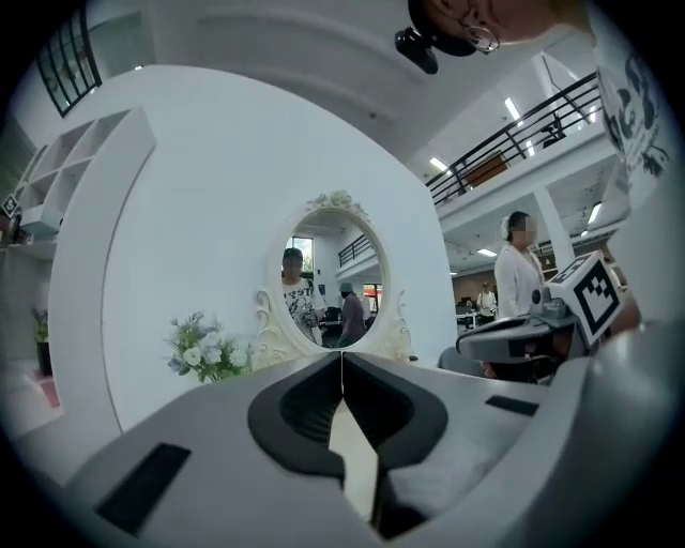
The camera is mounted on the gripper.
Input: What's the camera depth reading for the white wall at pixel (213, 213) in millimetres? A rough figure will do. Spell it out.
Output: Four hundred seventy-nine millimetres.
Input: How far off is the point at (227, 191) from whoever took this picture in millimetres? A rough figure will do. Spell it out.
Output: Five hundred eleven millimetres.
Input: Depth to the point at (384, 209), please. [millimetres] A rough figure will do. Spell it out.
Output: Eight hundred thirty-four millimetres.
Input: What distance separates the point at (222, 241) from the camera in millimetres? A rough figure will do. Spell it out.
Output: Four hundred seventy-seven millimetres.
Input: camera to the point at (283, 335) distance pls
[millimetres] A rough figure will do. Spell it out.
Output: Four hundred eighty-six millimetres.
